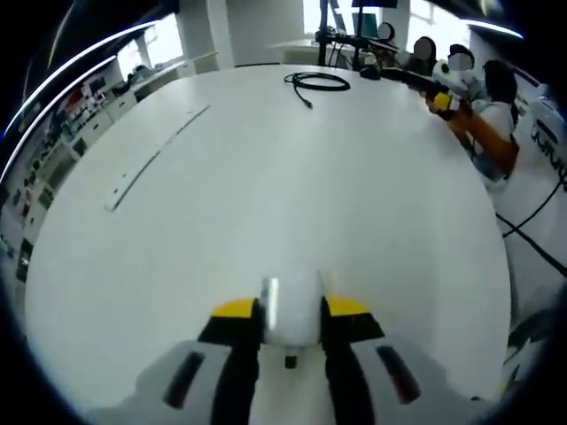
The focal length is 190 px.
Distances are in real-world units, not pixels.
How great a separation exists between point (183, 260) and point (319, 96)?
15.34 inches

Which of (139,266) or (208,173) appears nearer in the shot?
(139,266)

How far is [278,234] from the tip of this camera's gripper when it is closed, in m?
0.05

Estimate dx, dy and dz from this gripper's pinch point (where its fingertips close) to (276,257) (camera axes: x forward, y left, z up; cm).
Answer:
(2.6, 0.6, 1.3)

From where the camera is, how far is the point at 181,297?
5.10 inches

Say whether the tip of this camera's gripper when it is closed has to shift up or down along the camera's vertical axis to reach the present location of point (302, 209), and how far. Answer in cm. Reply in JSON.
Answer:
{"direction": "up", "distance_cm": 5.2}

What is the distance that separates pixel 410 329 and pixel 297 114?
331 mm

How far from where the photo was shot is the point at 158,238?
163mm

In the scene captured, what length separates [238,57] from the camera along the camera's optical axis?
351.8cm

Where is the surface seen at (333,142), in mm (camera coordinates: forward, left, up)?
(237, -64, 94)

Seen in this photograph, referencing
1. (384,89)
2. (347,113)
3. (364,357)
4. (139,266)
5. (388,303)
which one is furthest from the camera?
(384,89)

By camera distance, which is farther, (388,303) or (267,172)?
(267,172)

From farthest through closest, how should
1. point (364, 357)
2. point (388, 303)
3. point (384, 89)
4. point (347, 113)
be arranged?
point (384, 89), point (347, 113), point (388, 303), point (364, 357)

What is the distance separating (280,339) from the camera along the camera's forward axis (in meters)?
0.08

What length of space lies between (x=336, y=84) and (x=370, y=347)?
1.754 feet

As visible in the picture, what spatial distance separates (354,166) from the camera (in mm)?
207

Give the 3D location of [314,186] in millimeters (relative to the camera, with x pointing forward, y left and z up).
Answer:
(191, -28, 26)

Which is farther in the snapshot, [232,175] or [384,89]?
[384,89]

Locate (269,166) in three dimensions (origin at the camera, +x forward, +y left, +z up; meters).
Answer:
(0.212, 0.020, 0.052)

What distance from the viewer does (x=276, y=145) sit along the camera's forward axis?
23.6 centimetres

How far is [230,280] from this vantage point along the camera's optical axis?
5.48 inches

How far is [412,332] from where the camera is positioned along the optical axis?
101mm

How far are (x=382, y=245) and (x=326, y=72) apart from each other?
617 mm

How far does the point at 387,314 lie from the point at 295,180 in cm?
15.8

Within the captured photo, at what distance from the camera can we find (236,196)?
0.19m

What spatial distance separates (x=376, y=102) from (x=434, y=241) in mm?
340

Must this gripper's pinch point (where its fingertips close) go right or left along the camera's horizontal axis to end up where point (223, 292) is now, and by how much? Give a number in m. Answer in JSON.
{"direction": "left", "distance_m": 0.048}
